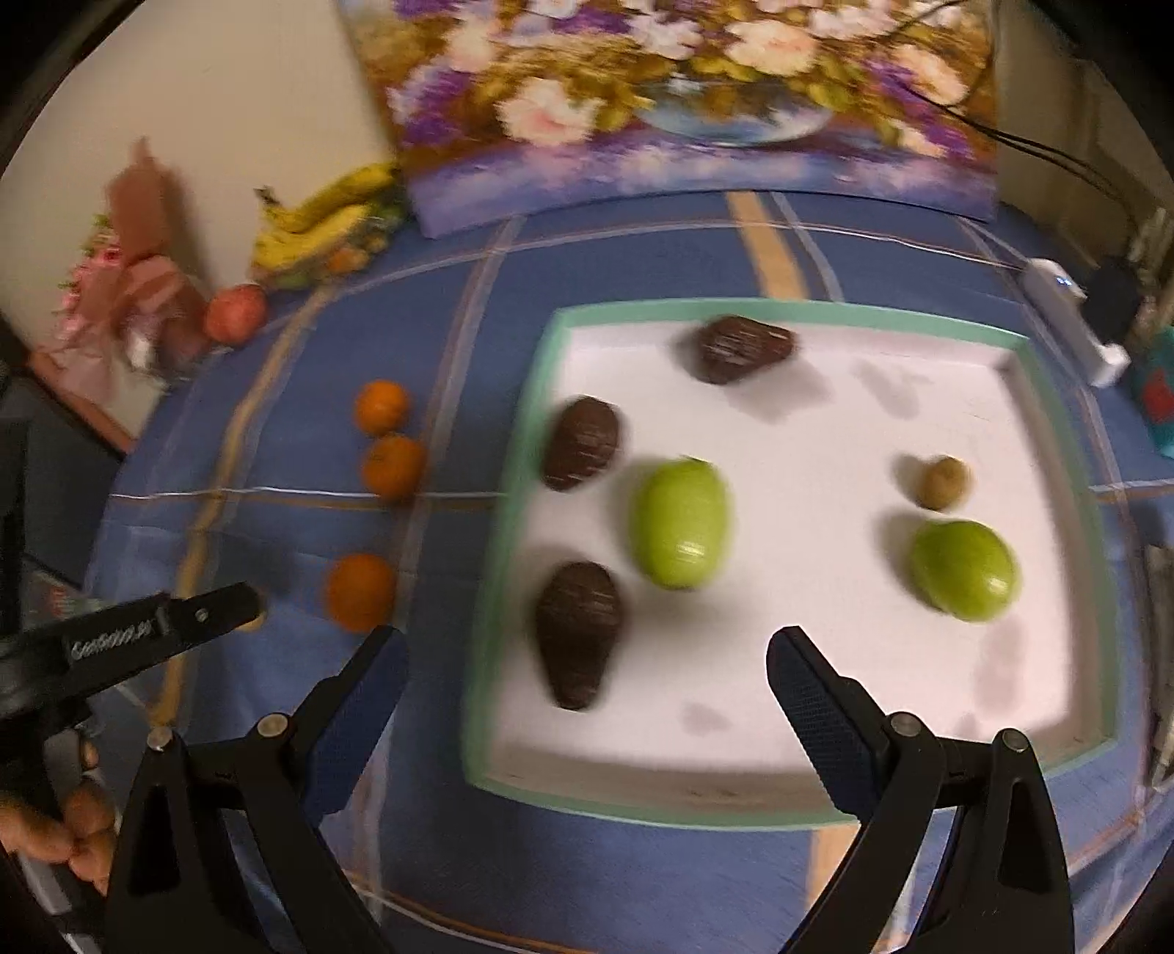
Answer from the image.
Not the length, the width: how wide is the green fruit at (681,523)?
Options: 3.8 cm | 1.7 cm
3.8 cm
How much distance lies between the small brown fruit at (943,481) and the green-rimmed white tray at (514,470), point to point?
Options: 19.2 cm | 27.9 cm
19.2 cm
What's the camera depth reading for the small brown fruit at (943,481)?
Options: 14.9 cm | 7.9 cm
14.9 cm
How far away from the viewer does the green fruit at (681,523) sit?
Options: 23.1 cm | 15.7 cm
15.7 cm
